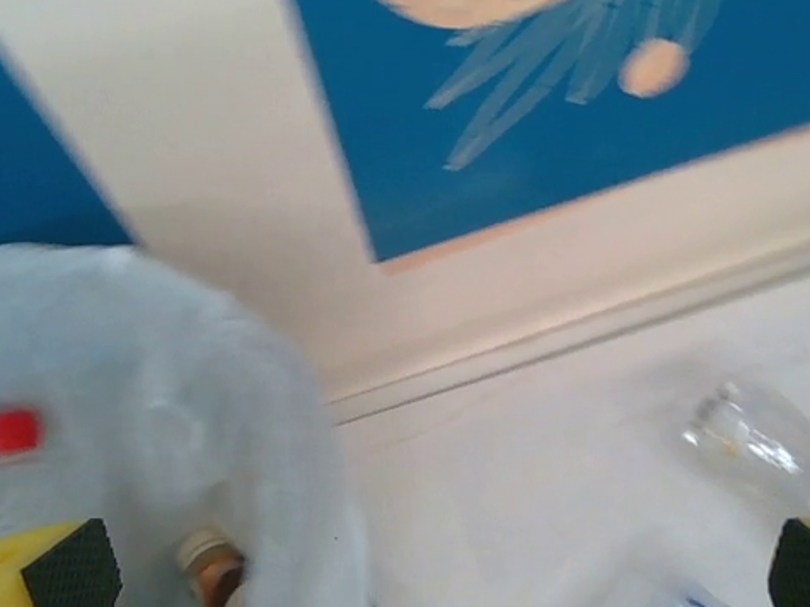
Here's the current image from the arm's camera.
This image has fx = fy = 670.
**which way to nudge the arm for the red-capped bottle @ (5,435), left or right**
The answer is left.

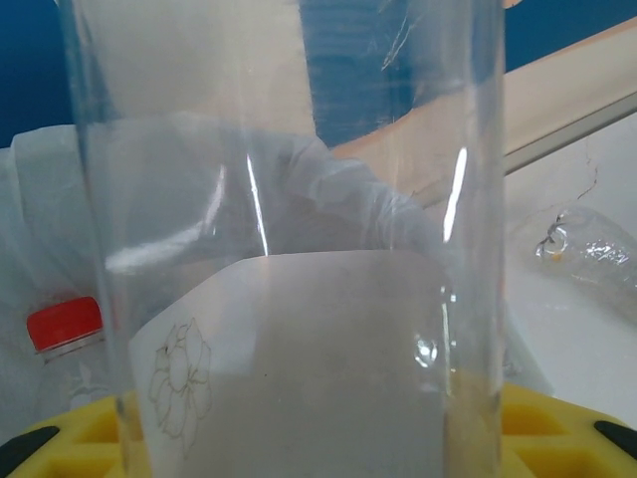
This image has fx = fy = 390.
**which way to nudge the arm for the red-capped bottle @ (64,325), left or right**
The answer is left.

